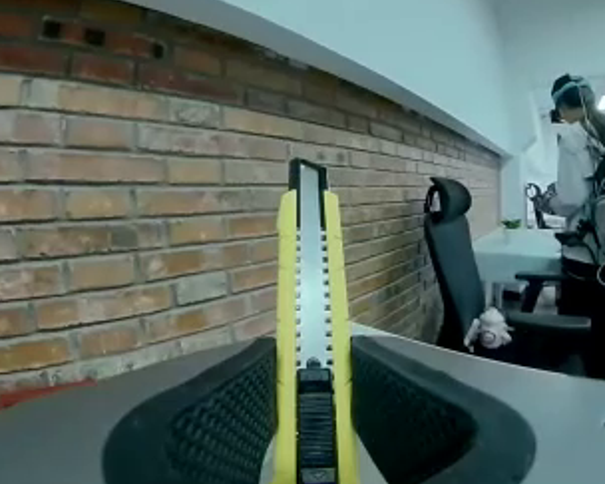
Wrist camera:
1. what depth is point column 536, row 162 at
approximately 2.46m
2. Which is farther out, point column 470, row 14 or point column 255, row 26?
point column 470, row 14
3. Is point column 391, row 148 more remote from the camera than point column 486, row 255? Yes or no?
no
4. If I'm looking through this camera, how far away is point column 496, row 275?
approximately 1.33m
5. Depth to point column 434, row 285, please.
approximately 1.37m
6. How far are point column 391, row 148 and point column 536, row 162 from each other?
approximately 2.51m
